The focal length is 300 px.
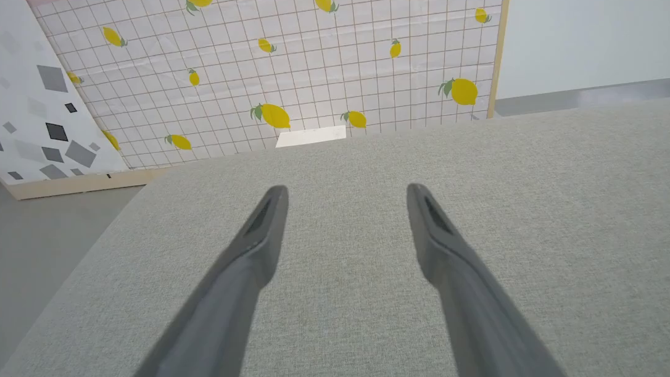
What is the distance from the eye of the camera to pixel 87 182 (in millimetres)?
1139

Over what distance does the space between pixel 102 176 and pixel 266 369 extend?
1.25 m

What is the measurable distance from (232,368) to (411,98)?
0.95 m

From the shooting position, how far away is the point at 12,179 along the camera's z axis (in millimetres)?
1135

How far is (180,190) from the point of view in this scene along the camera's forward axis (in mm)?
422

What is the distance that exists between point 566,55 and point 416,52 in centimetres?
62.0

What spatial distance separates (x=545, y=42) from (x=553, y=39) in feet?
0.09

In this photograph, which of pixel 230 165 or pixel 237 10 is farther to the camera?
pixel 237 10

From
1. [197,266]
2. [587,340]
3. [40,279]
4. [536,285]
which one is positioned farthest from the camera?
[40,279]

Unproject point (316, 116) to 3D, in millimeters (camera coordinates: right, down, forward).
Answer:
(-61, -234, 959)

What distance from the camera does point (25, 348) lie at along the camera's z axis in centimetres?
26.8

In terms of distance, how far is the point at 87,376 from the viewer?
0.23 m

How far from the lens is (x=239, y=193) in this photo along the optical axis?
15.08 inches

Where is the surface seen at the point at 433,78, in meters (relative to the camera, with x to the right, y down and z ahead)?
(0.294, -0.331, 0.884)

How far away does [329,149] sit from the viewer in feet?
1.47

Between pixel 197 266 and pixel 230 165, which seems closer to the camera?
pixel 197 266

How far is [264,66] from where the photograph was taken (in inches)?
33.86

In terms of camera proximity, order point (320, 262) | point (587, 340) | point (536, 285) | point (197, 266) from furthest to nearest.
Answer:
point (197, 266)
point (320, 262)
point (536, 285)
point (587, 340)

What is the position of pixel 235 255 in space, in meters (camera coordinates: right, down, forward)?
(-0.026, 0.017, 0.079)

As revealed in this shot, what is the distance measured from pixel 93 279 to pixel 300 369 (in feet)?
0.84

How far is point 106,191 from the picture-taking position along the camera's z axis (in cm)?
116.9

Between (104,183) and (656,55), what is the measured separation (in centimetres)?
211.7

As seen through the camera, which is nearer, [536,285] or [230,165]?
[536,285]
